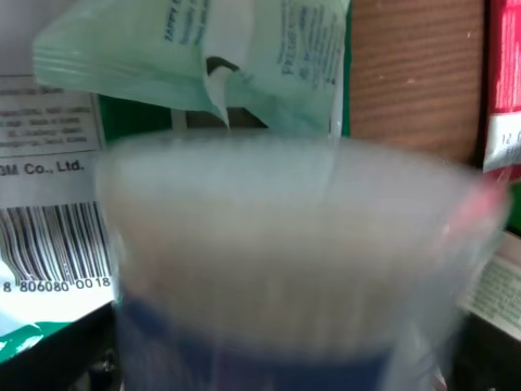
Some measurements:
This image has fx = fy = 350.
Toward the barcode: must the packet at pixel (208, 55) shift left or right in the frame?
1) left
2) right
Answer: 1
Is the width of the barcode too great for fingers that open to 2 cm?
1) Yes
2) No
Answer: 1
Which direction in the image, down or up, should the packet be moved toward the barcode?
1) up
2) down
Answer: 2
